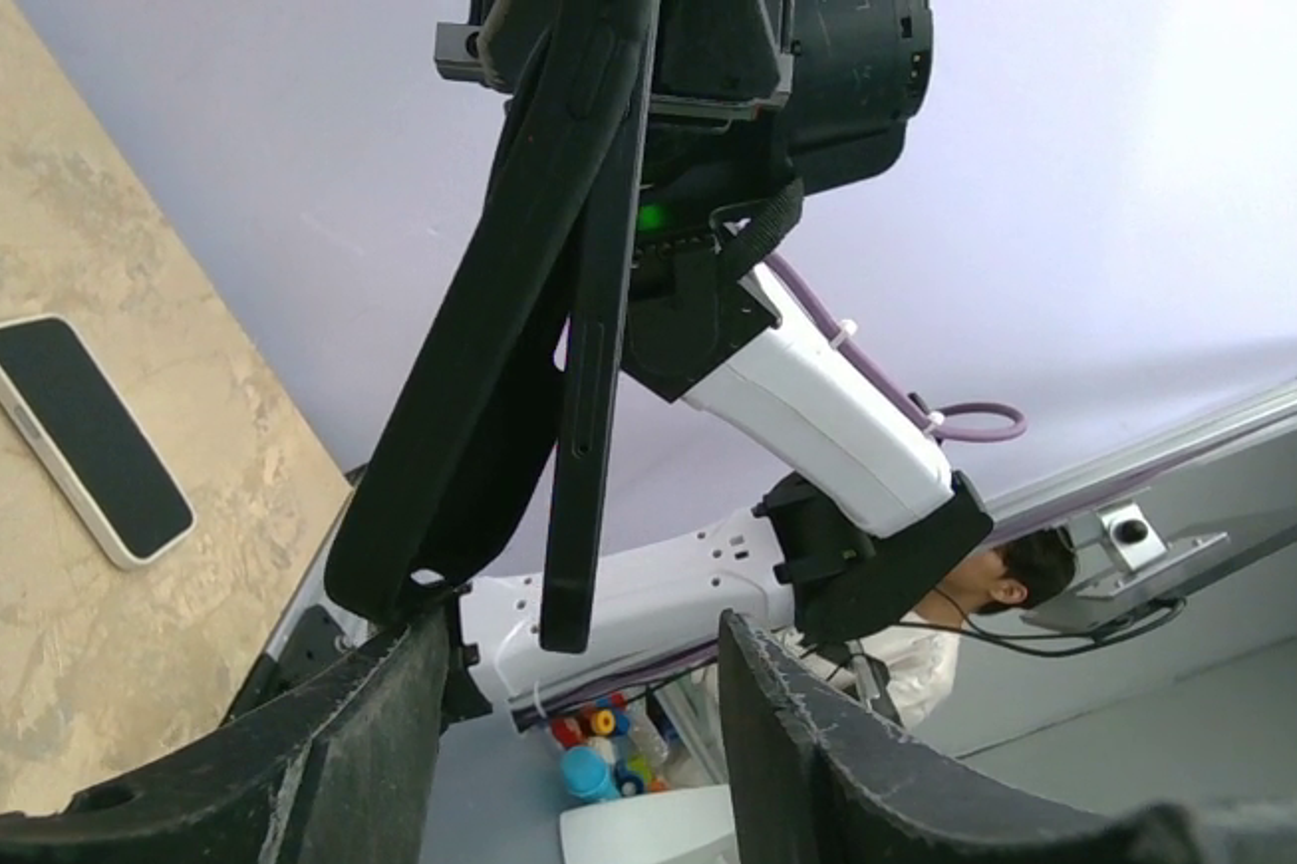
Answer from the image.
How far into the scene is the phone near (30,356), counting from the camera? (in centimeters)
46.9 cm
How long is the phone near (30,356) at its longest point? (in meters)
0.152 m
